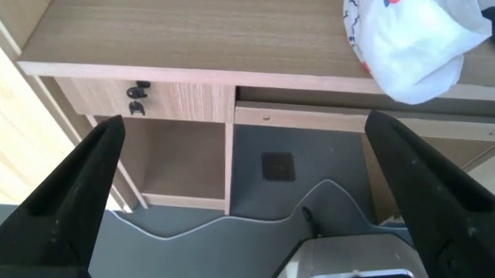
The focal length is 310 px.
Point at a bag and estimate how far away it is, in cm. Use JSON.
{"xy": [415, 22], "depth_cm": 32.5}
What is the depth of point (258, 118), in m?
0.54
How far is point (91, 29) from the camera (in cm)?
48.2
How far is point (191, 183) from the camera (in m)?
0.96
